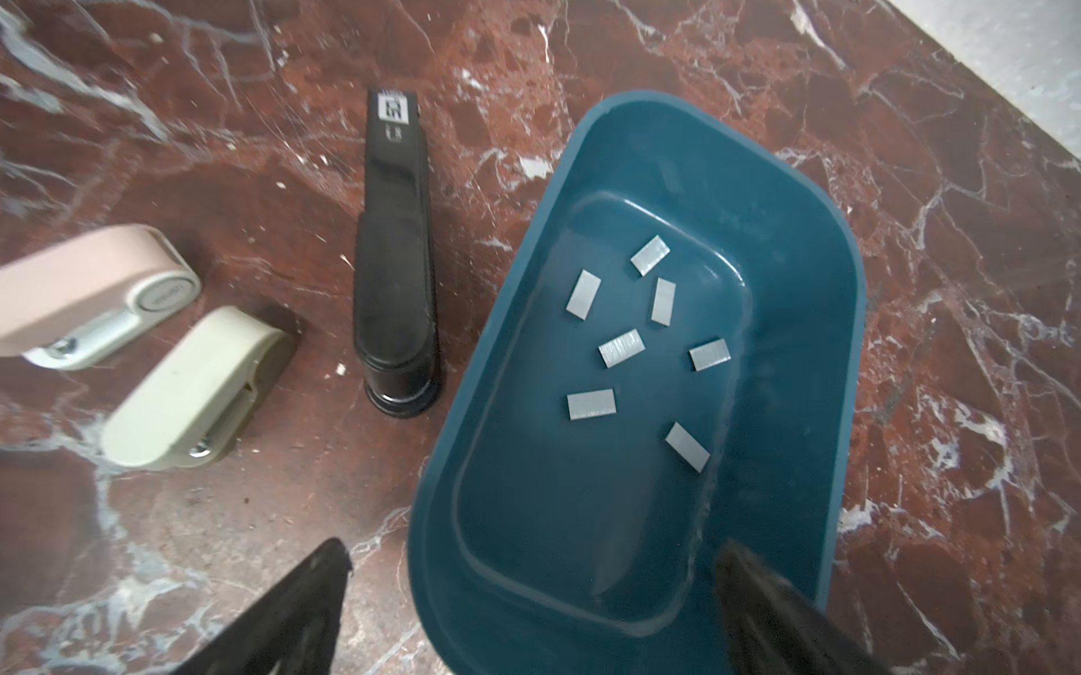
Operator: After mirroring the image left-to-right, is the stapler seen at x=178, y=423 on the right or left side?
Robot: right
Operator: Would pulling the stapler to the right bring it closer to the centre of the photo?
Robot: yes
